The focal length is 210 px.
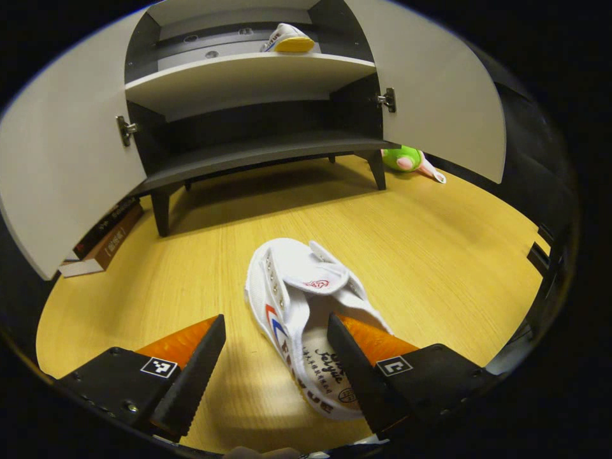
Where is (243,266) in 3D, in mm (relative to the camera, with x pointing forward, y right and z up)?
(243, -78, -54)

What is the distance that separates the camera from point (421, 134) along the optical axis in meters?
0.247

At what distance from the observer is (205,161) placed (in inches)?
10.70

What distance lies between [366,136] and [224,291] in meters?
0.408

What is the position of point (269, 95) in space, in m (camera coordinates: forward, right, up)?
(0.413, -0.079, 0.394)

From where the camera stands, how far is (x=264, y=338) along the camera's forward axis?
159 mm

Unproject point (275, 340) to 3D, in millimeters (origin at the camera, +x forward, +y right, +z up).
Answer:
(130, -20, -94)

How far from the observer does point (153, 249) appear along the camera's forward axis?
0.277m

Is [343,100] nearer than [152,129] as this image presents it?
No

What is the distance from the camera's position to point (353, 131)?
0.417 metres

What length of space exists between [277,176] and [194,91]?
324 mm

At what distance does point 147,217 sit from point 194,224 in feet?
0.591

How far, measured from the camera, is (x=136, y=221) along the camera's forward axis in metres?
0.364

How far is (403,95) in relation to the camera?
237 millimetres

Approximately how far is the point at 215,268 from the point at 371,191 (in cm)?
33.6

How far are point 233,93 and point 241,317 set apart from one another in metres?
0.498

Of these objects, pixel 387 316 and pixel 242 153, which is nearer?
pixel 387 316

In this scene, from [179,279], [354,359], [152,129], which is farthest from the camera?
[152,129]

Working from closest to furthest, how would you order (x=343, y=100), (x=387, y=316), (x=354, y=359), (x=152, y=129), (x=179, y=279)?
(x=354, y=359) < (x=387, y=316) < (x=179, y=279) < (x=152, y=129) < (x=343, y=100)

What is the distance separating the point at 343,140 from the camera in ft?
1.106

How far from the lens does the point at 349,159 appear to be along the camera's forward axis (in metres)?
0.616

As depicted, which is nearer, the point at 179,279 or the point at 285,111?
the point at 179,279

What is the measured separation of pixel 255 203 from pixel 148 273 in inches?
9.72
